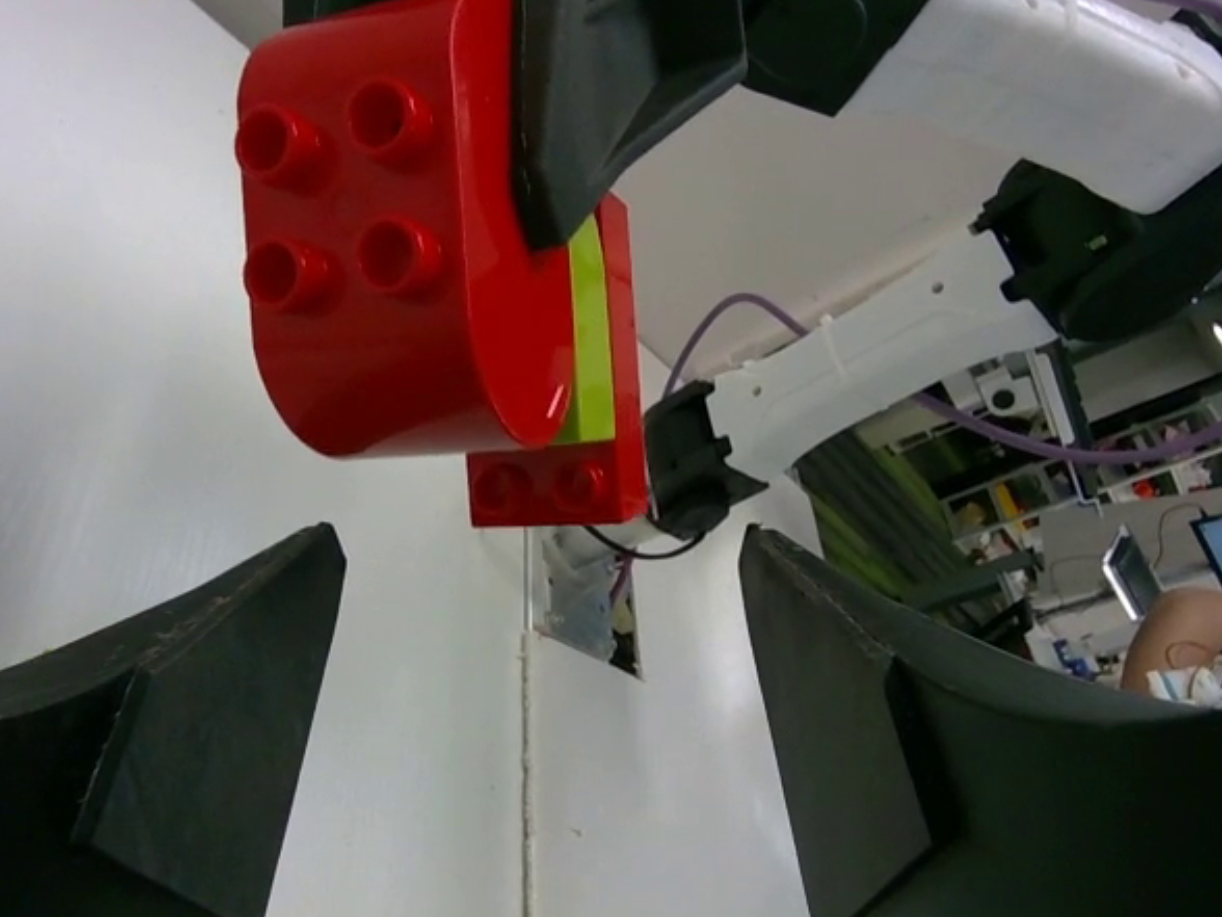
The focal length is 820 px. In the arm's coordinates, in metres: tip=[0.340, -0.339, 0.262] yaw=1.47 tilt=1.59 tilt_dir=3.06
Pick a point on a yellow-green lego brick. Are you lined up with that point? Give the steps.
Yellow-green lego brick: pixel (591, 421)
Spot straight below the gripper: (536, 545)
Offset right in the image: about -0.011 m, ignoring height (the point only appears right of the landing spot because of the viewpoint)
Offset up in the image: about 0.009 m
Image right, in the arm's axes = (cos(yaw), sin(yaw)) = (cos(1.47), sin(1.47)) = (0.101, 0.995)
Image up, in the arm's axes = (-sin(yaw), cos(yaw)) = (-0.995, 0.101)
Move = offset right * image right + offset up * image up = -0.011 * (0.101, 0.995) + 0.009 * (-0.995, 0.101) = (-0.010, -0.010) m
New position = tip + move = (0.340, -0.339) + (-0.010, -0.010) = (0.330, -0.349) m
Length of the move = sqrt((-0.010)^2 + (-0.010)^2) = 0.014 m
Lined up (within 0.02 m)? 0.014 < 0.02, so yes
